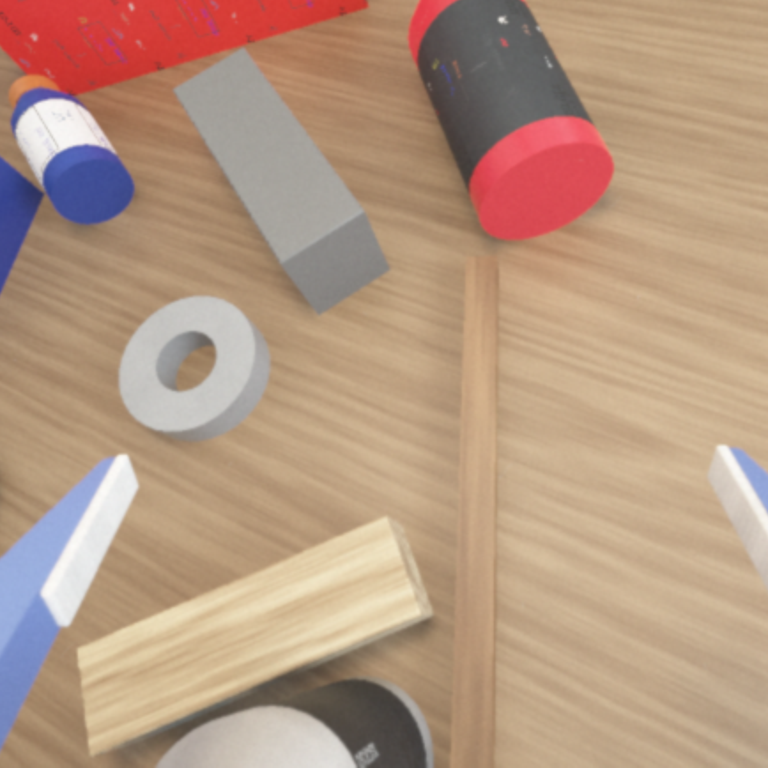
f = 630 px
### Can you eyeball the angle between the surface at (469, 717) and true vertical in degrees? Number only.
90

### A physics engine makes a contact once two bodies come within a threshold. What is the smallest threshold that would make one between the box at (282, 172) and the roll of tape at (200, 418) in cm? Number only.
3.0

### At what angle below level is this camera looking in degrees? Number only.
66

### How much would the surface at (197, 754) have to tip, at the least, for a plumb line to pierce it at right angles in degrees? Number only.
65

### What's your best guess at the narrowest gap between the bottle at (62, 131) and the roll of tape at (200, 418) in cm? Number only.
9.3

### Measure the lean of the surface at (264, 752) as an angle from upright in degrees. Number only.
25

